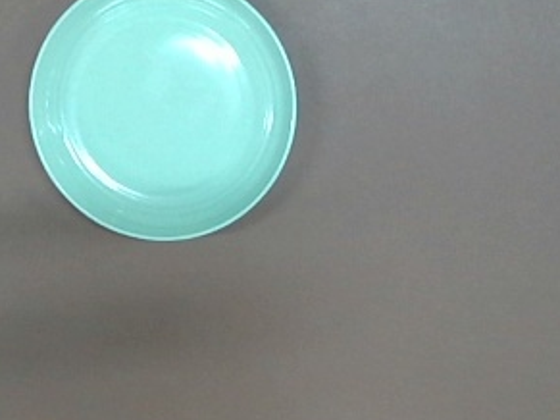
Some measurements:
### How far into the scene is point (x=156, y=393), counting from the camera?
Point (x=156, y=393) sits 60.8 centimeters from the camera.

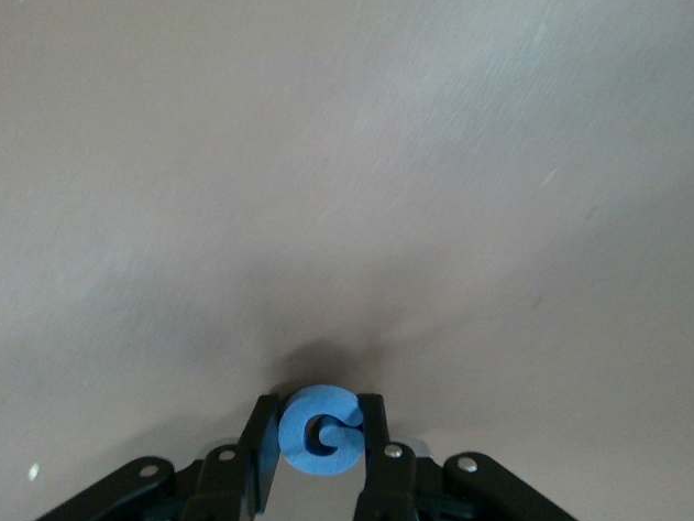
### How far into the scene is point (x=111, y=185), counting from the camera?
Point (x=111, y=185) sits 15.5 centimeters from the camera.

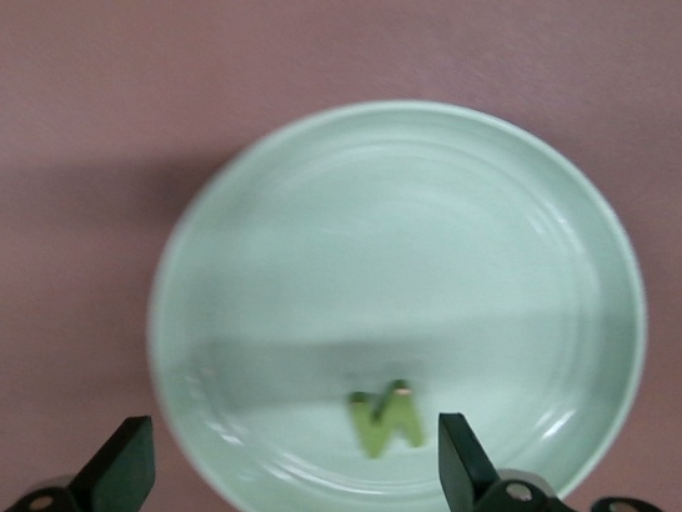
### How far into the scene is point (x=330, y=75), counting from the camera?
Point (x=330, y=75) sits 19.7 centimeters from the camera.

